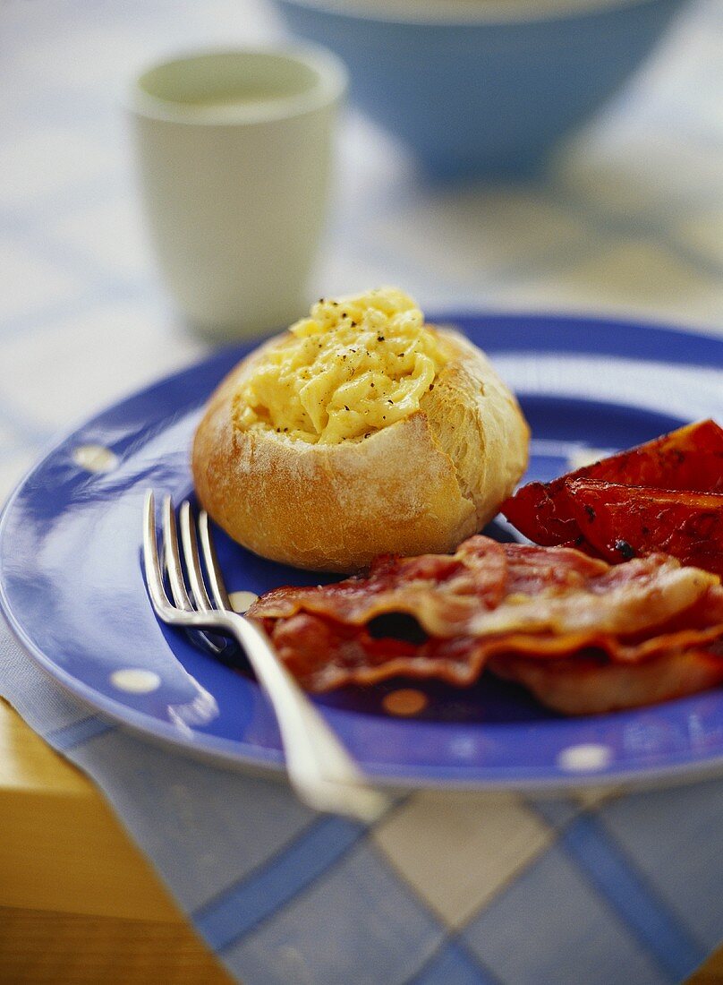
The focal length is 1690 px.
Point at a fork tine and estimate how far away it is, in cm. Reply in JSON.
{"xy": [152, 558], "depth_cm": 50.2}
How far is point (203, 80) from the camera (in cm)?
72.0
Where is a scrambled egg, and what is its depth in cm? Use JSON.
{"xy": [344, 371], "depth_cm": 50.8}
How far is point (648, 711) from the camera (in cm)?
42.2
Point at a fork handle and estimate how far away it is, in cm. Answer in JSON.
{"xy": [306, 736], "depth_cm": 41.5}
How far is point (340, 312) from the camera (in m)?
0.53
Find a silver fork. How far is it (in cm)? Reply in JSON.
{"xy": [287, 699], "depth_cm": 42.4}
